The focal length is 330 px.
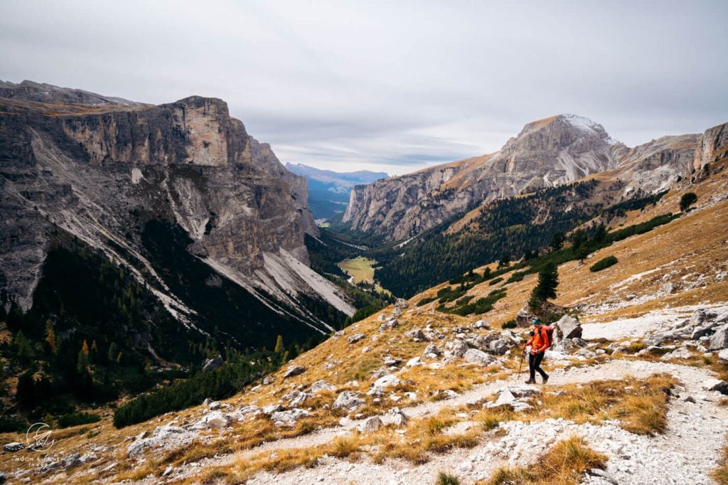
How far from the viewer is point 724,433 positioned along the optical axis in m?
9.94

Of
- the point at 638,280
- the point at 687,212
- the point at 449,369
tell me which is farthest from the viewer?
the point at 687,212

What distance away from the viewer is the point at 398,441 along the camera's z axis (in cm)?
1326

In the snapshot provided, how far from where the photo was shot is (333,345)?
147ft

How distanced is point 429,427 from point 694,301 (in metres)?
28.3

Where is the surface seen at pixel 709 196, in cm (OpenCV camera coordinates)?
(6847, -908, 6469)

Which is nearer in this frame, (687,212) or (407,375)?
(407,375)

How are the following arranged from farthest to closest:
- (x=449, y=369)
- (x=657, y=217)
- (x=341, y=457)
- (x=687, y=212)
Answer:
(x=657, y=217)
(x=687, y=212)
(x=449, y=369)
(x=341, y=457)

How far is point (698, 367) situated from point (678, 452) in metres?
9.79

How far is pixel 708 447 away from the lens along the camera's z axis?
9188mm

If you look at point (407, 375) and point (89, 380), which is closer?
point (407, 375)

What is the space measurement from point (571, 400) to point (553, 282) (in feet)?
116

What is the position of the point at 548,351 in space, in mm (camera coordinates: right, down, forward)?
(12923, 7644, 22891)

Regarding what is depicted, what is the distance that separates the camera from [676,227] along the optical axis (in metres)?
51.6

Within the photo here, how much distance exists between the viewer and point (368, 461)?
39.7ft

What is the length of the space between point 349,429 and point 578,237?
77875 millimetres

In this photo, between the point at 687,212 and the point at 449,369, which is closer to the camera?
the point at 449,369

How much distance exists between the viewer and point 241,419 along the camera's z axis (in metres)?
20.5

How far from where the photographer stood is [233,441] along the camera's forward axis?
16.4 m

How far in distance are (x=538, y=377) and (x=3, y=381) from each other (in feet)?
332

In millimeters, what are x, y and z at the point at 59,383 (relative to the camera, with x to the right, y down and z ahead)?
(-69393, 32146, 74438)

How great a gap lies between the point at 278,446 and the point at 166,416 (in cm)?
3490

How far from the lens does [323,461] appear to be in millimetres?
12703
